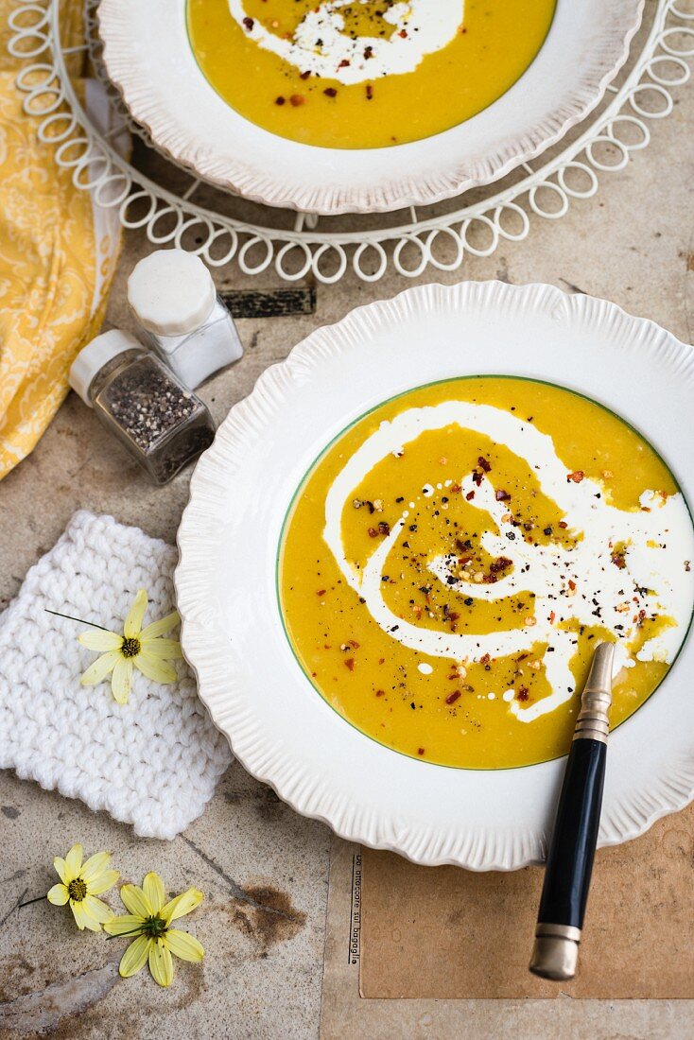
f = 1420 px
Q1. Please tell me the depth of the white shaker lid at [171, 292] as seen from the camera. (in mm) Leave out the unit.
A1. 635

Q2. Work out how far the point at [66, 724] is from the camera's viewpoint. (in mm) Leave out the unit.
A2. 634

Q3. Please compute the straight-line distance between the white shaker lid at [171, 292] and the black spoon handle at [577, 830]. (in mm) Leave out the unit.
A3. 291

